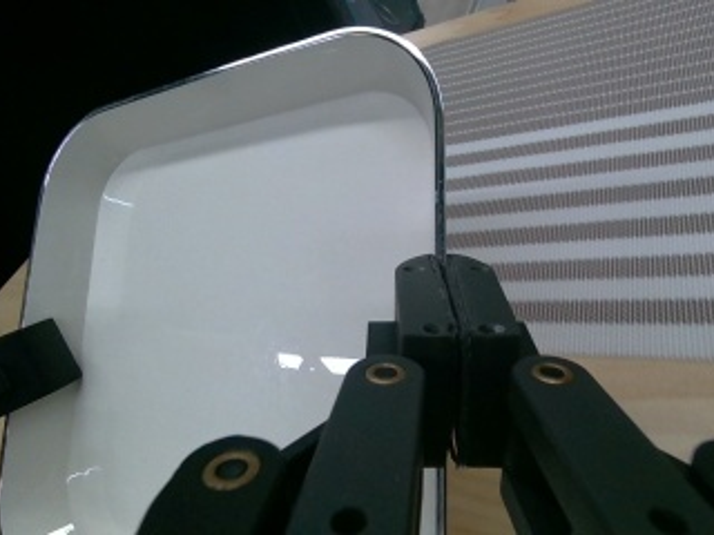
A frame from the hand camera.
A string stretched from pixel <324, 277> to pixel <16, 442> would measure 119 mm.
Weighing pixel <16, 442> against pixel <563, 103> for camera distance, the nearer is pixel <16, 442>.
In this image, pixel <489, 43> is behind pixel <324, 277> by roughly 217 mm.
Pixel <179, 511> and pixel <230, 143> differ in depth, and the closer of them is pixel <179, 511>.
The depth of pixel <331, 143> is 174 mm.
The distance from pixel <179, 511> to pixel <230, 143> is 163 mm.
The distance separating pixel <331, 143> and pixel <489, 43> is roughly 269 mm.
